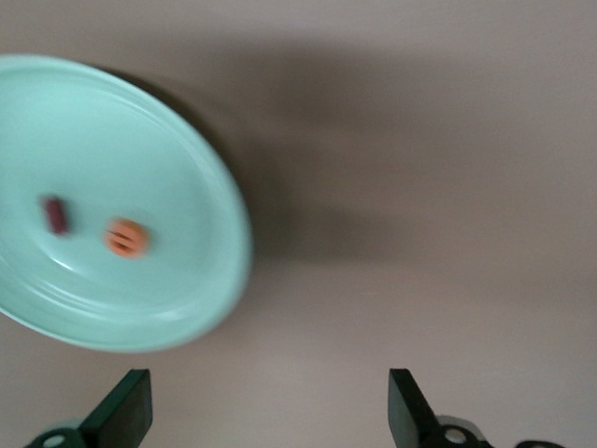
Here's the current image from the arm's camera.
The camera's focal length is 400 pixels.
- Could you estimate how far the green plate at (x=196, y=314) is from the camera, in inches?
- 11.0 in
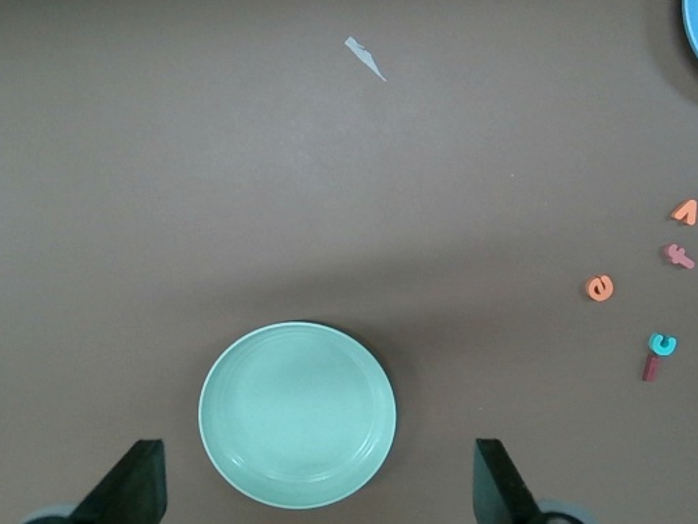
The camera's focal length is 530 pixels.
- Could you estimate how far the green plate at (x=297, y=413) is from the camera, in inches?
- 21.6 in
